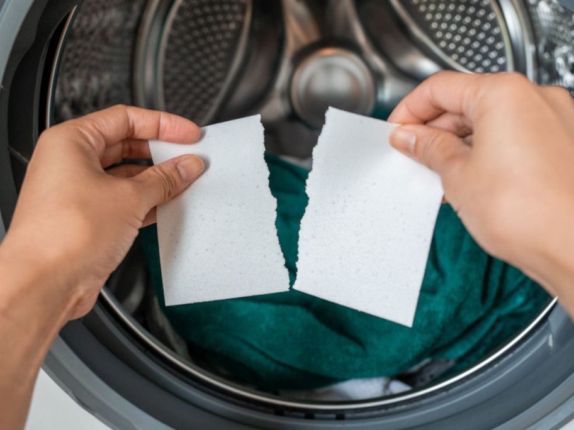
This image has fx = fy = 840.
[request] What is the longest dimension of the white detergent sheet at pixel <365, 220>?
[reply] roughly 140mm
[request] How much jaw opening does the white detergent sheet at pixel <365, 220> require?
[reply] roughly 95mm
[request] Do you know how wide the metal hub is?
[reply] roughly 80mm
